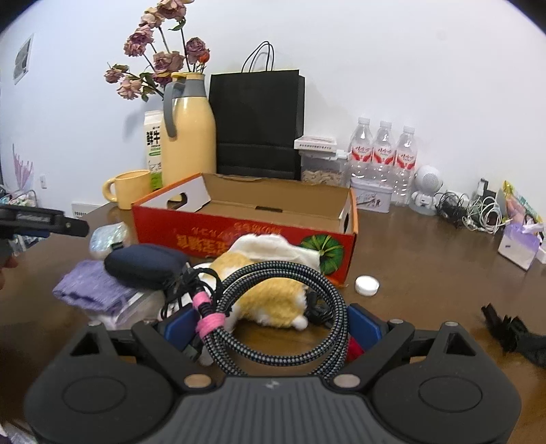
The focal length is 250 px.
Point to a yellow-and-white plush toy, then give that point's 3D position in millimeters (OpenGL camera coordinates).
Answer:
[270, 301], at (-3, -48, -219)

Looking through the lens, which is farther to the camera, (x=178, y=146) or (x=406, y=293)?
(x=178, y=146)

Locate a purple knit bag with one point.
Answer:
[89, 290]

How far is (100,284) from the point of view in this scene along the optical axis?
0.20m

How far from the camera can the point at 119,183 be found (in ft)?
1.61

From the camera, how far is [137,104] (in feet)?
2.42

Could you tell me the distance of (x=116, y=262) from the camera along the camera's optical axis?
0.633 feet

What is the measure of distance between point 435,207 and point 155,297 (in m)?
0.71

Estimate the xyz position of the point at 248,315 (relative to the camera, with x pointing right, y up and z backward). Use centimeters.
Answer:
(-2.3, -6.4, -22.7)

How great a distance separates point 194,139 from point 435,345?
0.56 metres

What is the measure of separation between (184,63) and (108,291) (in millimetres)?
622

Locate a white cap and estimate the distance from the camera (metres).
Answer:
(367, 284), 0.295 metres

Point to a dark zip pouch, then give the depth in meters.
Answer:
(143,263), 0.201 meters

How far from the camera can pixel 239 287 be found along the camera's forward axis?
0.14m

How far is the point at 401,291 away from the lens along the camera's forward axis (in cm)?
30.1

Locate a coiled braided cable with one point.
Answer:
[270, 359]

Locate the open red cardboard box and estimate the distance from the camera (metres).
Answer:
(218,239), 0.324 metres

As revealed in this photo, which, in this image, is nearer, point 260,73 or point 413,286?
point 413,286

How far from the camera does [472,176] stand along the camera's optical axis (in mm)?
570

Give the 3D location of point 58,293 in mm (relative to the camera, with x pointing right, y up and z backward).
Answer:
(-211, -47, -179)

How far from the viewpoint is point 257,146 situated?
0.61 m

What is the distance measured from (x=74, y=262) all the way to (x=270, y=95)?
55.3 cm

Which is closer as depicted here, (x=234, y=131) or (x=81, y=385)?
(x=81, y=385)
